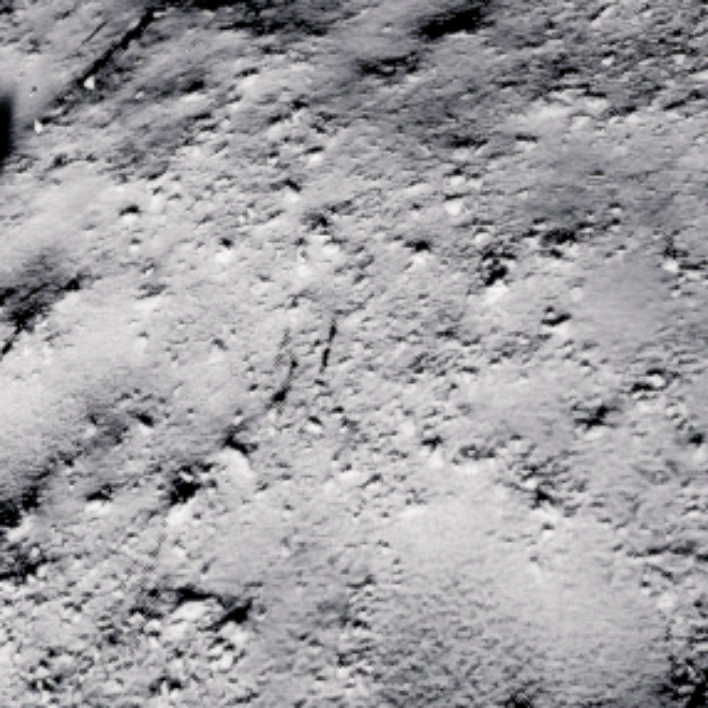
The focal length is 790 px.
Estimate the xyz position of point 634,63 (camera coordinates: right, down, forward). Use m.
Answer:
(1.11, -1.15, 2.97)

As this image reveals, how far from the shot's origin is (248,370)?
9.83 ft

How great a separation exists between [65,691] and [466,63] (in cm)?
277

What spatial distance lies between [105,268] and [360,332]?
4.60 feet

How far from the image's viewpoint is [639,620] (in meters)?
1.97

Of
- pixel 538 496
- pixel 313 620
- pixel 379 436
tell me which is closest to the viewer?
pixel 538 496

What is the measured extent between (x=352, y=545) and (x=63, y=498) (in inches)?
49.7

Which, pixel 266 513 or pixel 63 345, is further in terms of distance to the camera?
pixel 63 345

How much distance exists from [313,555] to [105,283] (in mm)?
1701

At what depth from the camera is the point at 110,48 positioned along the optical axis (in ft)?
14.7

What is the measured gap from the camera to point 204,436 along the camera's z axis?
9.71 ft

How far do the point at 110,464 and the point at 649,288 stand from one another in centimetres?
205

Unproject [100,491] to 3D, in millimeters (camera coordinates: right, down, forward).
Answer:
(-896, 500, 3086)

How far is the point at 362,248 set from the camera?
2.99 metres

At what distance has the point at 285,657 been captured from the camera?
7.96ft

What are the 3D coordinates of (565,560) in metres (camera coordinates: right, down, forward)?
(0.59, 0.57, 2.13)

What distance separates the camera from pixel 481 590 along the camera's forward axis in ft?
7.26

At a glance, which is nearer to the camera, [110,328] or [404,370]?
[404,370]

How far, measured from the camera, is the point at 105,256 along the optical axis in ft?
12.1

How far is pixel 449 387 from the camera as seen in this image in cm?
255

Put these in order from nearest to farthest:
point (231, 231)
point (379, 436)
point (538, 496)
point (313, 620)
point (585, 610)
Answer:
point (585, 610) → point (538, 496) → point (313, 620) → point (379, 436) → point (231, 231)

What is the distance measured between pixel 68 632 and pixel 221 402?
35.7 inches
